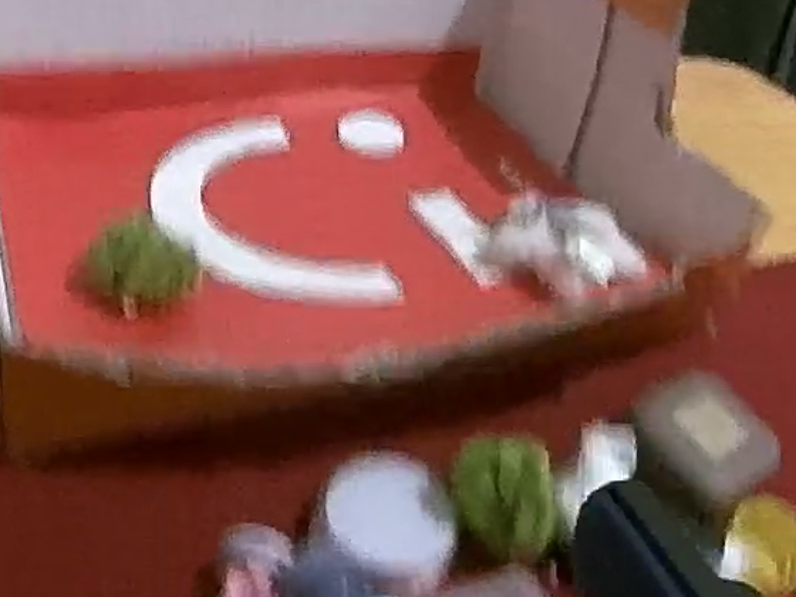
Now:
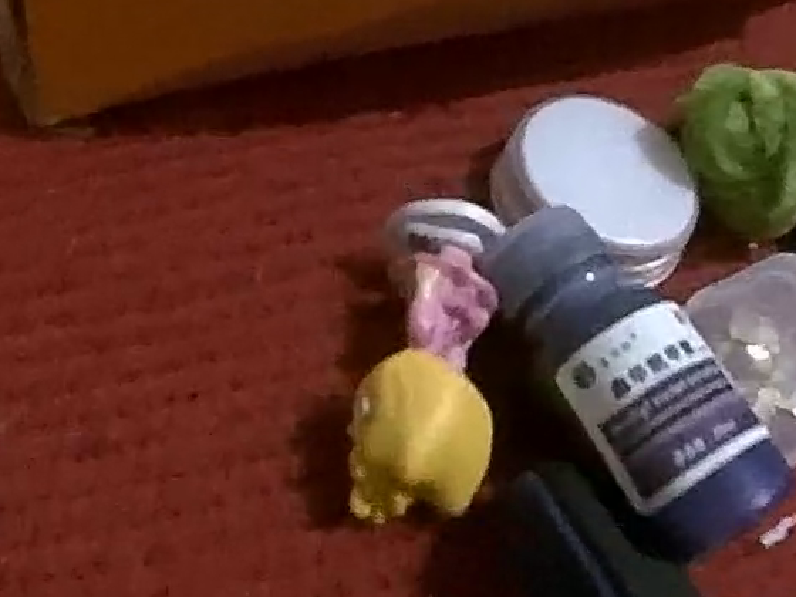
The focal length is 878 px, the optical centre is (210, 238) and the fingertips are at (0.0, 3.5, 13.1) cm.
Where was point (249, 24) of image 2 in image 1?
[150, 410]
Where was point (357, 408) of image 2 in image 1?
out of view
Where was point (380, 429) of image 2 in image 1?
out of view
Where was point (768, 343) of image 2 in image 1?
out of view
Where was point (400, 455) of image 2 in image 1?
out of view
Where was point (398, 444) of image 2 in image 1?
out of view
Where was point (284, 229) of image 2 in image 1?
[161, 543]
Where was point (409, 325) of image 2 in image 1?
out of view
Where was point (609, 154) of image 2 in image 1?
[392, 500]
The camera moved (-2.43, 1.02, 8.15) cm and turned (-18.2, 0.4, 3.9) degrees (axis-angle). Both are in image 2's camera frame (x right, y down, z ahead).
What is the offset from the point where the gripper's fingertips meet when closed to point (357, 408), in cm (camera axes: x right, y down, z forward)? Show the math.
Same point in image 1: out of view, so can't triangulate
Estimated depth ≈ 11.8 cm
Right of the camera = (x − centre x) × depth ÷ focal length = (357 − 210) × 11.8 ÷ 878 = 2.0 cm
Down from the camera = (y − centre y) × depth ÷ focal length = (408 − 238) × 11.8 ÷ 878 = 2.3 cm
Offset = (right, down, depth) − fingertips = (2.0, 2.3, 11.8) − (0.0, 3.5, 13.1) = (2.0, -1.2, -1.3) cm
Between the fingers? maybe
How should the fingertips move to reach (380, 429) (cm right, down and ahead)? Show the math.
Same point in image 1: out of view, so can't triangulate
Estimated depth ≈ 11.3 cm
Right of the camera = (x − centre x) × depth ÷ focal length = (380 − 210) × 11.3 ÷ 878 = 2.2 cm
Down from the camera = (y − centre y) × depth ÷ focal length = (429 − 238) × 11.3 ÷ 878 = 2.5 cm
Offset = (right, down, depth) − fingertips = (2.2, 2.5, 11.3) − (0.0, 3.5, 13.1) = (2.2, -1.0, -1.8) cm
Between the fingers? maybe
